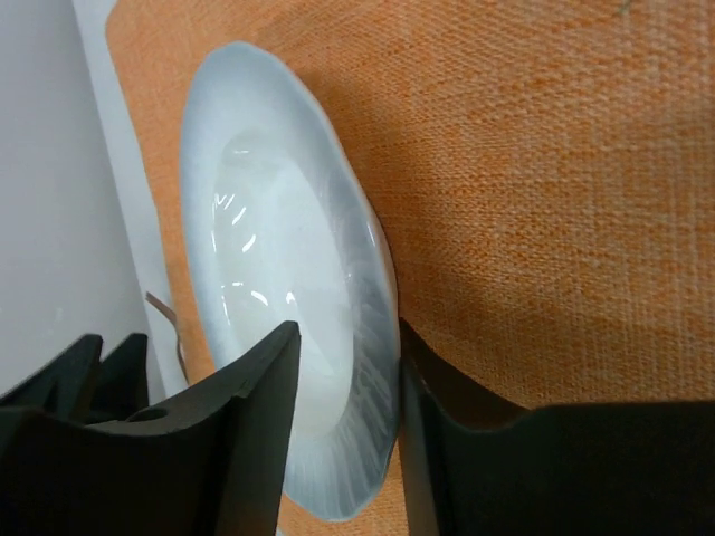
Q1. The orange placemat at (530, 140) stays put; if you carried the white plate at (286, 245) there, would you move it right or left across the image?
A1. Right.

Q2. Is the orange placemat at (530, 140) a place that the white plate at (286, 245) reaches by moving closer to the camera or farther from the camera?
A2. Closer.

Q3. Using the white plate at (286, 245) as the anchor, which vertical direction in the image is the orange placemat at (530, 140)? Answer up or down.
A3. Up.

